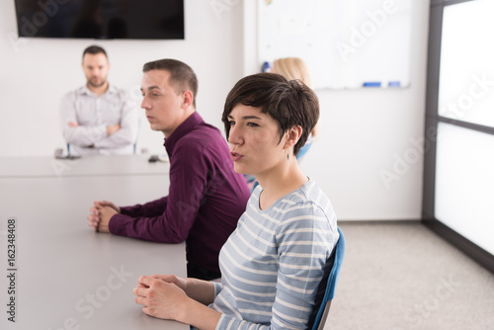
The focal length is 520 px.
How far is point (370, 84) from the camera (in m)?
4.49
